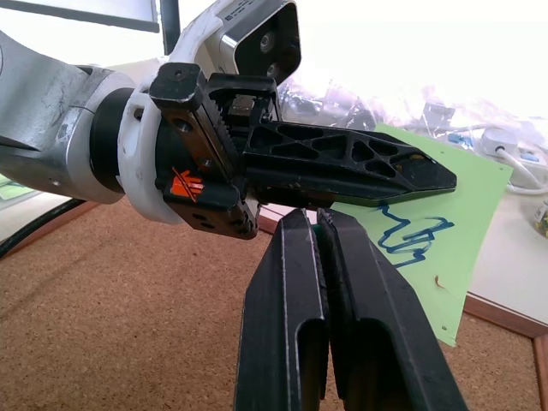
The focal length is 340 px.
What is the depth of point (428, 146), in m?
0.14
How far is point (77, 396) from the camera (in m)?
0.17
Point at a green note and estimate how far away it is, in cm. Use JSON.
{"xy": [431, 235], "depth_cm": 12.7}
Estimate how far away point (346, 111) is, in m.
0.51
